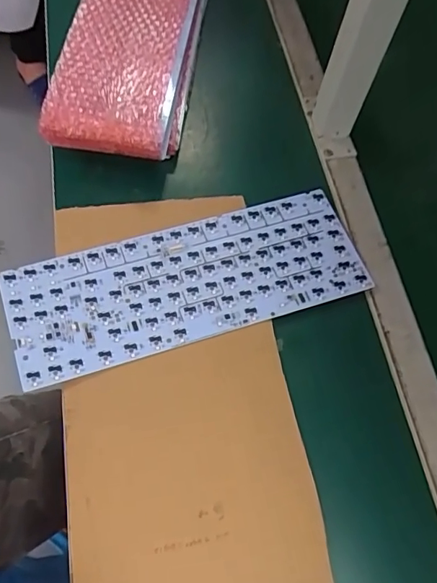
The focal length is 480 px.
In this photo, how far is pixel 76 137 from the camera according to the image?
506 mm

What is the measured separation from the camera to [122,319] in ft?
1.46

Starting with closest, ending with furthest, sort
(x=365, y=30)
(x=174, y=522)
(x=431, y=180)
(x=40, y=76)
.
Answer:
(x=174, y=522), (x=365, y=30), (x=431, y=180), (x=40, y=76)

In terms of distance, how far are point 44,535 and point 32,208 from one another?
0.95 metres

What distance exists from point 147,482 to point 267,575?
4.58 inches

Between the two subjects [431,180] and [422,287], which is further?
[422,287]

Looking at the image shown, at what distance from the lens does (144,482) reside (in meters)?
0.38

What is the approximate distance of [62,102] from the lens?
50.9cm

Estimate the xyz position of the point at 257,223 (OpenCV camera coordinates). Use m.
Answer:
(0.040, -0.069, 0.516)

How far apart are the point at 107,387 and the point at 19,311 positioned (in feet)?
0.37

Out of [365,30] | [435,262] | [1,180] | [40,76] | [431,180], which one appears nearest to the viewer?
[365,30]

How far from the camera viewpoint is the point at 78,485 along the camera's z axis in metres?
0.37

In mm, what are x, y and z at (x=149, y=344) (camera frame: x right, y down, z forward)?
(-63, 49, 435)

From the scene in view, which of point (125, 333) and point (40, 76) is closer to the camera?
point (125, 333)

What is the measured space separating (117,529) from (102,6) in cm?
57.9

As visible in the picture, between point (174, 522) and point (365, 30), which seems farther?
point (365, 30)

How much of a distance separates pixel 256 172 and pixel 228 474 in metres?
0.41

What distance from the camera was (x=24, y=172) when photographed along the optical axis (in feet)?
4.22

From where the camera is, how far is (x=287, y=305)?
47.3cm

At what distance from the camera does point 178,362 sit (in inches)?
16.85

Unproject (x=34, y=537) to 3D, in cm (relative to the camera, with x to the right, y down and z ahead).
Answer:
(-22.3, 29.8, 54.3)

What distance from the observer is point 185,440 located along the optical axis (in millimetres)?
395

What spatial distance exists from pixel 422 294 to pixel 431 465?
420 millimetres
